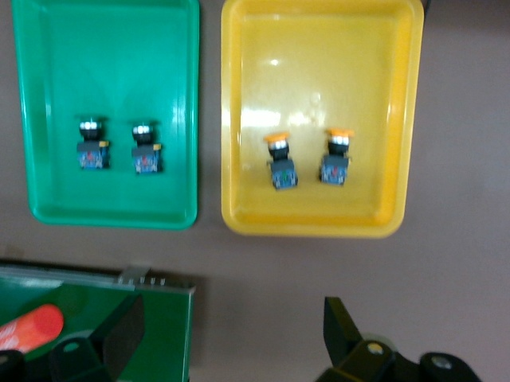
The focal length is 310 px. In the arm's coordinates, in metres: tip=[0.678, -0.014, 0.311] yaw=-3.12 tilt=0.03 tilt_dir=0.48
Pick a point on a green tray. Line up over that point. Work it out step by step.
Green tray: pixel (117, 60)
Going straight down, the gripper lands at: (252, 205)
Error right in the image ≈ -0.193 m
Error up in the image ≈ 0.217 m
Image right, in the arm's axes = (cos(yaw), sin(yaw)) = (cos(-3.12), sin(-3.12)) = (-1.000, -0.022)
Image up, in the arm's axes = (-sin(yaw), cos(yaw)) = (0.022, -1.000)
Move = error right × image right + error up × image up = -0.193 × (-1.000, -0.022) + 0.217 × (0.022, -1.000) = (0.198, -0.213) m
Target = tip + move = (0.678, -0.014) + (0.198, -0.213) = (0.876, -0.227) m
Distance to move = √(0.198² + (-0.213)²) = 0.291 m
Lined up already (within 0.02 m)? 0.291 ≥ 0.02, so no
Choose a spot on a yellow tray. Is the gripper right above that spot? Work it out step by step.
Yellow tray: pixel (311, 67)
Going straight down, the gripper lands at: (252, 205)
Error right in the image ≈ 0.087 m
Error up in the image ≈ 0.200 m
Image right, in the arm's axes = (cos(yaw), sin(yaw)) = (cos(-3.12), sin(-3.12)) = (-1.000, -0.022)
Image up, in the arm's axes = (-sin(yaw), cos(yaw)) = (0.022, -1.000)
Move = error right × image right + error up × image up = 0.087 × (-1.000, -0.022) + 0.200 × (0.022, -1.000) = (-0.083, -0.202) m
Target = tip + move = (0.678, -0.014) + (-0.083, -0.202) = (0.595, -0.216) m
Distance to move = √((-0.083)² + (-0.202)²) = 0.218 m
Lined up (within 0.02 m)? 0.218 ≥ 0.02, so no
